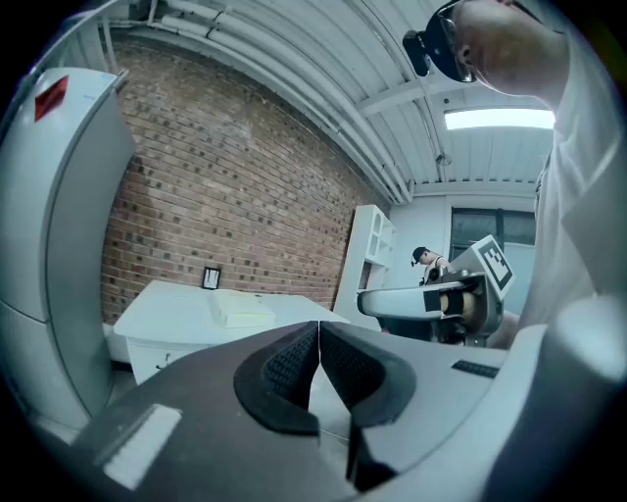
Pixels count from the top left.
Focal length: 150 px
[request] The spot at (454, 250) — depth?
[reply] I'd estimate 1997 millimeters.
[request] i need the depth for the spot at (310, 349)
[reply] 90 millimeters.
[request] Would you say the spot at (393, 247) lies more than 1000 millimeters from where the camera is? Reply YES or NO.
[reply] YES
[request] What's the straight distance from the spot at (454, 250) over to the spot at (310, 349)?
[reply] It comes to 3045 millimeters.
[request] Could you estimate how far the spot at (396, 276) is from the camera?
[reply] I'd say 2352 millimeters.
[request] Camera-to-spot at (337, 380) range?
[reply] I'd estimate 83 millimeters.
